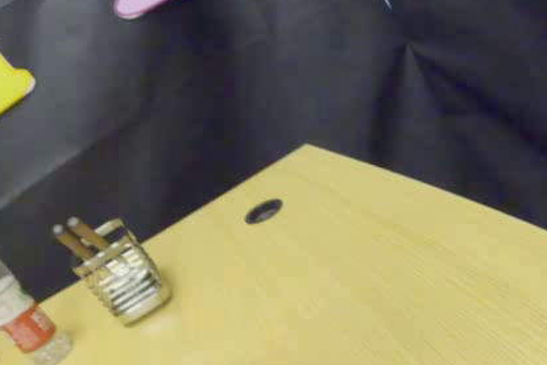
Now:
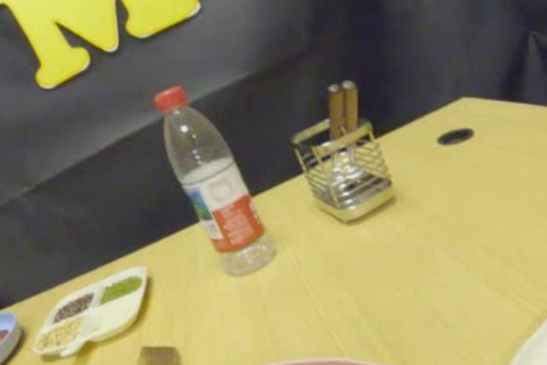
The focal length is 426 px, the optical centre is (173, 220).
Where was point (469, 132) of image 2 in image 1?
[279, 204]
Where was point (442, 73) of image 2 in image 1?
[301, 107]
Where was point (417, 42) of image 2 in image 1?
[265, 82]
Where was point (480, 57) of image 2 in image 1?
[345, 83]
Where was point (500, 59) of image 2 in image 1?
[369, 82]
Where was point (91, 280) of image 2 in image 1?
out of view
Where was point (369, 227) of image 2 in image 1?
[145, 327]
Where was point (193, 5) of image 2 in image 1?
[28, 82]
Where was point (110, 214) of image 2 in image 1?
out of view
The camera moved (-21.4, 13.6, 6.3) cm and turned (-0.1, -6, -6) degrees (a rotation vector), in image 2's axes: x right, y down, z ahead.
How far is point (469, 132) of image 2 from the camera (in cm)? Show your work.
In image 1: (279, 204)
Lens distortion: too large to triangulate
Depth by eye ≈ 49.7 cm
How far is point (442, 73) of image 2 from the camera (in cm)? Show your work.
In image 1: (301, 107)
Lens distortion: too large to triangulate
Depth by eye ≈ 72.3 cm
